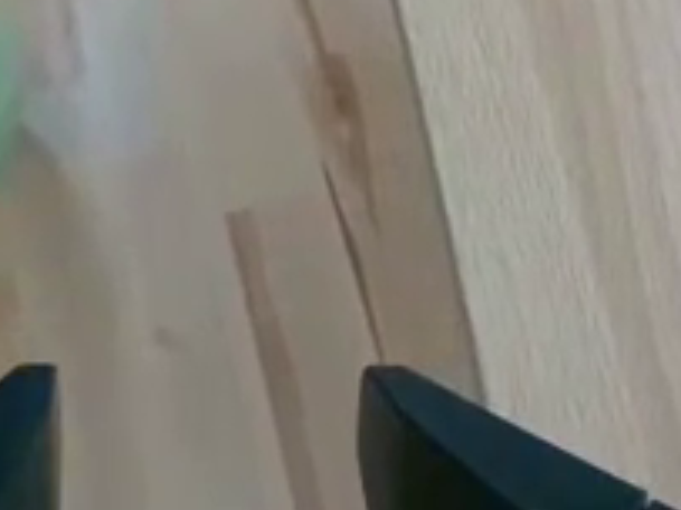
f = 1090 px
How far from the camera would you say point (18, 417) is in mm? About 86 mm.
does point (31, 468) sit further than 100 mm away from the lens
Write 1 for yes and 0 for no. 0
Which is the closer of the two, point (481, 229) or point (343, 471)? It's point (481, 229).
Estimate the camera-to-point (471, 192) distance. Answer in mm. That's 287 mm.
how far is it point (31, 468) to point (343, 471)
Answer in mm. roughly 331 mm
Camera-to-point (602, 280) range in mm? It's roughly 278 mm from the lens.
